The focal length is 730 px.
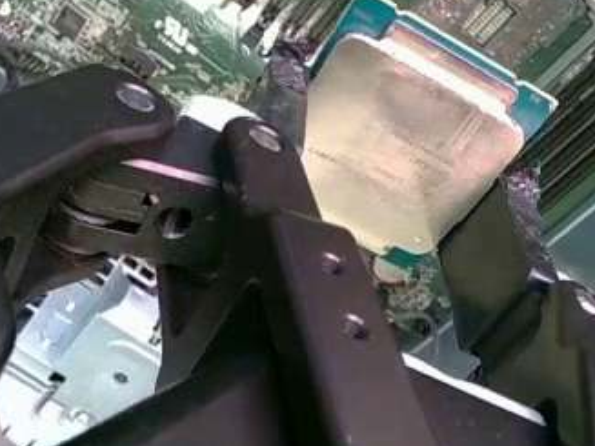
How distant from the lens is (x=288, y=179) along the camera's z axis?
10.4 centimetres

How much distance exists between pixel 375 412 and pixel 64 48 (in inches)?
11.19

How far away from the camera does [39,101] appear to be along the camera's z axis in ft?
0.306

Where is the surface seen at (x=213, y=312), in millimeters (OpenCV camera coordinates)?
(-11, 12, 97)

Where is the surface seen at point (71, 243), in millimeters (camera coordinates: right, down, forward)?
(-31, 3, 101)

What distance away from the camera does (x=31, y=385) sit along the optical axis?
312 millimetres

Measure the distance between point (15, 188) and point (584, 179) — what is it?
27.6 cm

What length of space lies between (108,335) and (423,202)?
0.584 feet

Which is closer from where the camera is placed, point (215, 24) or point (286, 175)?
point (286, 175)

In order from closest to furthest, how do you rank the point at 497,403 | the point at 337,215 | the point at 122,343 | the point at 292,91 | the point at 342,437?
the point at 342,437 → the point at 497,403 → the point at 292,91 → the point at 337,215 → the point at 122,343

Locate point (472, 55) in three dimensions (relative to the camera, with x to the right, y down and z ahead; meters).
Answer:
(0.034, -0.033, 0.140)

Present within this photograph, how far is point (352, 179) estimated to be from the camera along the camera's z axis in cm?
14.9

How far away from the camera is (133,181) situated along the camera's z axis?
10.0 centimetres

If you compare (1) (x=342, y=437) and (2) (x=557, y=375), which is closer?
(1) (x=342, y=437)

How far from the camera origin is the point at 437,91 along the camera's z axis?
13.5cm

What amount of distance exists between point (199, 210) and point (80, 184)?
0.017 metres

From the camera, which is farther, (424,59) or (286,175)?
(424,59)

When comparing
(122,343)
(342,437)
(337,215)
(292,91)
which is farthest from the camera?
(122,343)

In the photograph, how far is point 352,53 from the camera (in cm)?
13.3

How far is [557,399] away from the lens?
0.314ft

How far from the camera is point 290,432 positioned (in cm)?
7.1

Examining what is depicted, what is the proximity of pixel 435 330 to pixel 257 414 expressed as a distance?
296mm

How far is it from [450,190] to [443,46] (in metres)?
0.029
